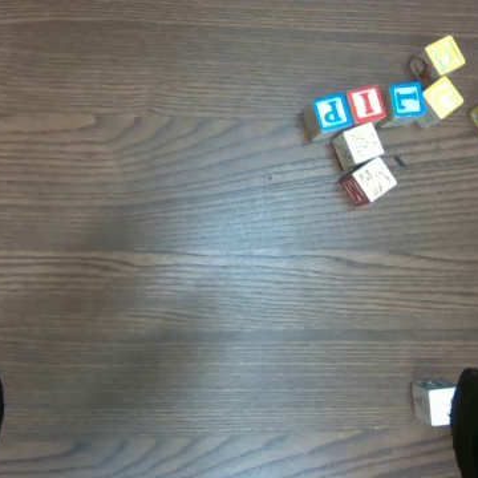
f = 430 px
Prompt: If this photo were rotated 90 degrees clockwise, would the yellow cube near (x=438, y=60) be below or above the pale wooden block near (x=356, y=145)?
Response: Below

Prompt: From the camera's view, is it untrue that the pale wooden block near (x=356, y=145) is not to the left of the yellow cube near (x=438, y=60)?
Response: Yes

